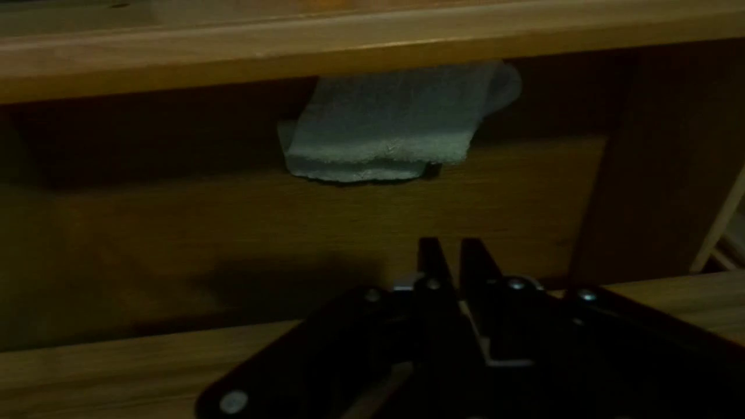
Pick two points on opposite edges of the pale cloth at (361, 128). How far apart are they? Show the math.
Actual span ≈ 15.1 cm
Opposite edges: (279, 136), (486, 116)
Span in pixels = √((486 - 279)² + (136 - 116)²) = 208 px
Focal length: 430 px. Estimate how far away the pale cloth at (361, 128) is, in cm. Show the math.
Distance = focal length × actual span / span in pixels = 430 × 15.1 / 208 = 31.2 cm
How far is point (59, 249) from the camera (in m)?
0.357
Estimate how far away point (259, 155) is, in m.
0.346
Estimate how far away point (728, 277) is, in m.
0.262
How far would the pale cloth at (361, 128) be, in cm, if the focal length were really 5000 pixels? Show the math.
Distance = focal length × actual span / span in pixels = 5000 × 15.1 / 208 = 363.0 cm
